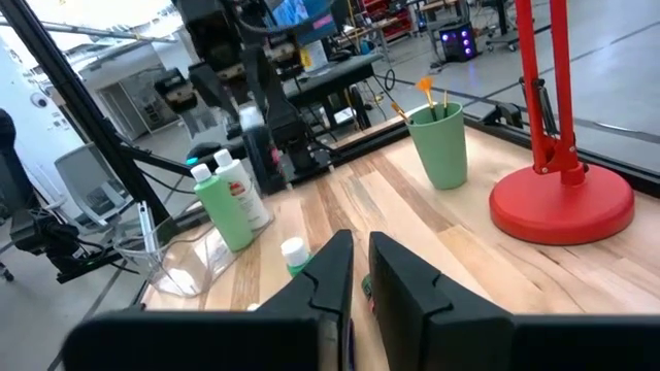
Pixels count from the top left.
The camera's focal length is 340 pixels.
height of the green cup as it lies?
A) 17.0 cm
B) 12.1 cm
B

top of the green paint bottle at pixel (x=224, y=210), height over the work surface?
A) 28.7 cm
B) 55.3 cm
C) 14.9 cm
C

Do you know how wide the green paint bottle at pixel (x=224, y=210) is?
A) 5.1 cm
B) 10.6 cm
A

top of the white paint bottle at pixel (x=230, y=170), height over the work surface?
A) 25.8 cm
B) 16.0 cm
B

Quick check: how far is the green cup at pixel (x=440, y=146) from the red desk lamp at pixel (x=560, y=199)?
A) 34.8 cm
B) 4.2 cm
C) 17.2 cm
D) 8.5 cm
C

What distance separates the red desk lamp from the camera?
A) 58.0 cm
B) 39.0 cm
B

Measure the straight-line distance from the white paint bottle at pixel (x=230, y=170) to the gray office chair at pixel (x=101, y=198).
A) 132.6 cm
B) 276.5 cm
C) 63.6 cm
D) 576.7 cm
B

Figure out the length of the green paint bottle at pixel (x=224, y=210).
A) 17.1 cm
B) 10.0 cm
A

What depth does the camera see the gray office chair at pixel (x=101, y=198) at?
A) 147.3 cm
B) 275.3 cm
B

